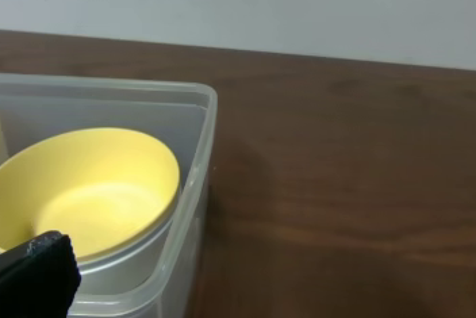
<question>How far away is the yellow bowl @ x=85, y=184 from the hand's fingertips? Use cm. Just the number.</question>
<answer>27.3</answer>
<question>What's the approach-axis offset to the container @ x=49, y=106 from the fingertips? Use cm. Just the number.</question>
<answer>21.9</answer>
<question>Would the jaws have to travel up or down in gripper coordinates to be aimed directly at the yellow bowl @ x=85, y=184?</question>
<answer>down</answer>
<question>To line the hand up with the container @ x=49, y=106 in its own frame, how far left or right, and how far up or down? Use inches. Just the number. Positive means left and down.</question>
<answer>[+6.6, +2.2]</answer>
